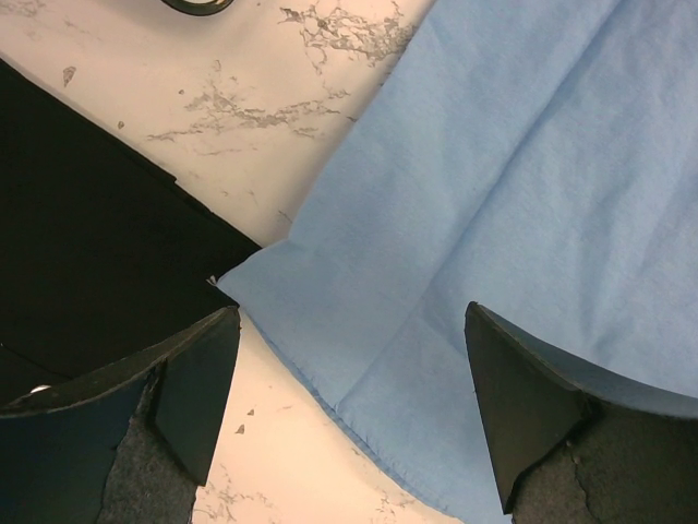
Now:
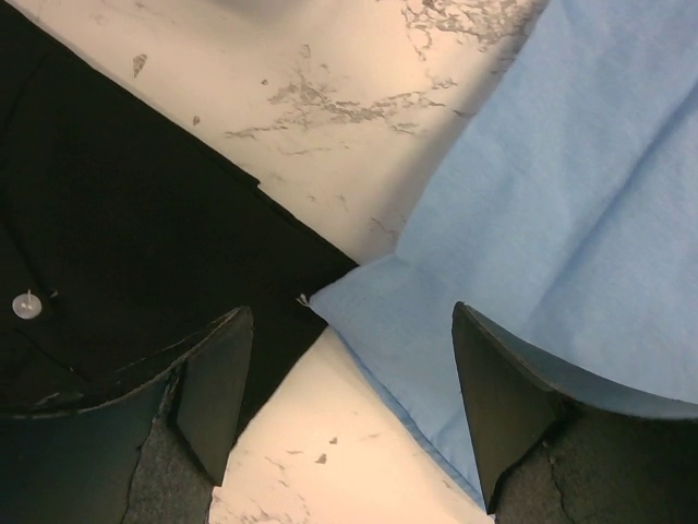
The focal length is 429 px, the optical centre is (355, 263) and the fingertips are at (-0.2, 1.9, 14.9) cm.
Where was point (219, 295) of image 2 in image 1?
[139, 278]
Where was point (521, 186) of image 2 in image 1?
[402, 180]
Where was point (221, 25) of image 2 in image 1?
[142, 43]
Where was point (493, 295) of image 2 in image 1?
[383, 277]
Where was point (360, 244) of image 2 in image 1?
[267, 233]
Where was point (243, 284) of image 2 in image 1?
[160, 267]
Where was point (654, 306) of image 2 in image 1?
[528, 286]
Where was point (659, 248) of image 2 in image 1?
[527, 235]
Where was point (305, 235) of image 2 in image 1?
[218, 225]
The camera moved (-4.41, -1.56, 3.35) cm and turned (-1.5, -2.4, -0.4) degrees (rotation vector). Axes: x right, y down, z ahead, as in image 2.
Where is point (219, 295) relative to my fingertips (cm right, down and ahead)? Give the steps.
In image 1: (139, 278)
Lens distortion: small
Corrected for the turn = (139, 278) rotated by (1.5, 2.4, 0.4) degrees = (161, 265)
Disparity in x = 161 − 219 = -58 px
Pixels from centre = 161 − 355 = -194 px
Depth = (focal length × move right − pixels from centre × move ahead) / disparity = (429 × (-4.41) − (-194) × 3.35) / (-58) = (-1891.89 − (-649.9)) / (-58) = -1241.99 / (-58) = 21.4 cm
Right of the camera = (x − centre x) × depth / focal length = (219 − 355) × 21.4 / 429 = -6.8 cm
Down from the camera = (y − centre y) × depth / focal length = (295 − 263) × 21.4 / 429 = 1.6 cm
From the fingertips = (right, down, depth) − fingertips = (-6.8, 1.6, 21.4) − (-0.2, 1.9, 14.9) = (-6.6, -0.3, 6.5) cm
Between the fingers? no
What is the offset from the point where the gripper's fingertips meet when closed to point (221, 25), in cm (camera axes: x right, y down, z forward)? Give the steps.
In image 1: (142, 43)
Lens distortion: small
Corrected for the turn = (142, 43) rotated by (1.5, 2.4, 0.4) degrees = (163, 32)
Disparity in x = 163 − 221 = -58 px
Pixels from centre = 163 − 355 = -192 px
Depth = (focal length × move right − pixels from centre × move ahead) / disparity = (429 × (-4.41) − (-192) × 3.35) / (-58) = (-1891.89 − (-643.2)) / (-58) = -1248.69 / (-58) = 21.5 cm
Right of the camera = (x − centre x) × depth / focal length = (221 − 355) × 21.5 / 429 = -6.7 cm
Down from the camera = (y − centre y) × depth / focal length = (25 − 263) × 21.5 / 429 = -11.9 cm
From the fingertips = (right, down, depth) − fingertips = (-6.7, -11.9, 21.5) − (-0.2, 1.9, 14.9) = (-6.5, -13.8, 6.6) cm
Between the fingers? no
